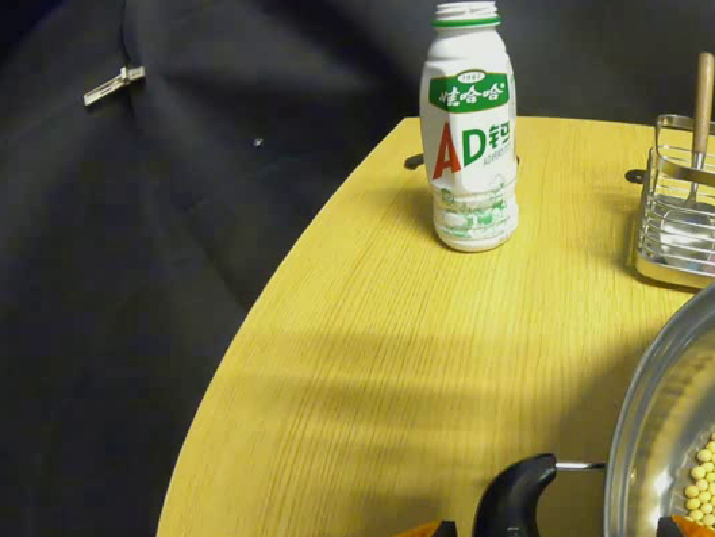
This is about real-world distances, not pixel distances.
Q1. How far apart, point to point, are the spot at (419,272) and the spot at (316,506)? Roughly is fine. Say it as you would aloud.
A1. seven inches

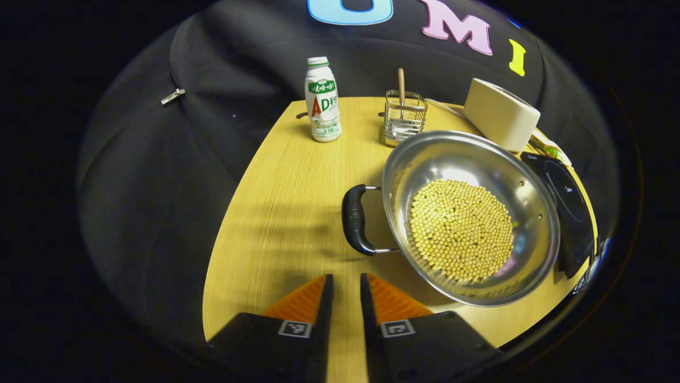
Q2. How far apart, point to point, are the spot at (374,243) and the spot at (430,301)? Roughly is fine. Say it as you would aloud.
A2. four inches

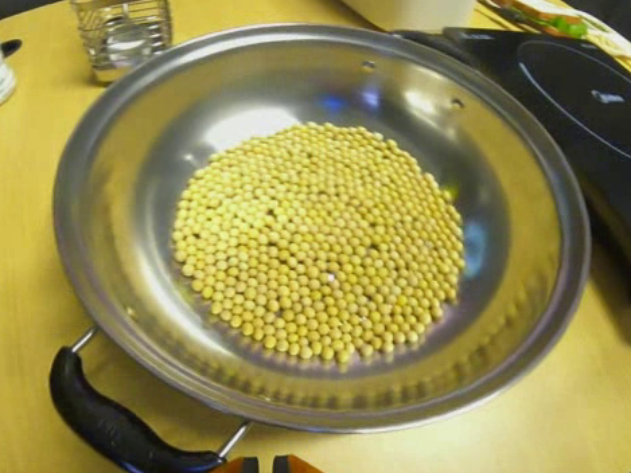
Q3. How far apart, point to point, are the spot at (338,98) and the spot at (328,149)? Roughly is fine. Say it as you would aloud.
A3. two inches

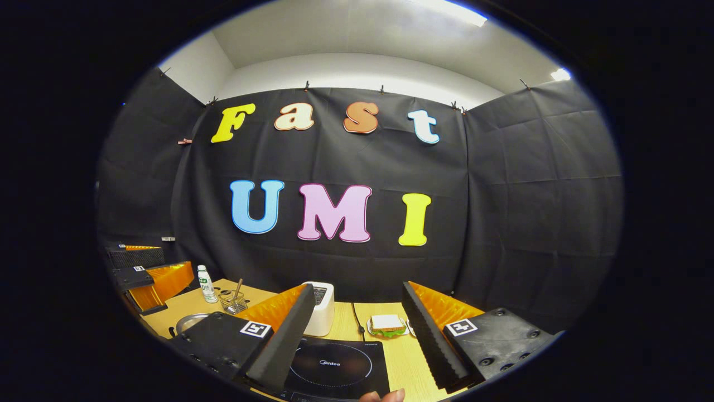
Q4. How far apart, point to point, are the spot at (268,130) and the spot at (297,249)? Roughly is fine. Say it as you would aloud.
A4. thirty-two inches

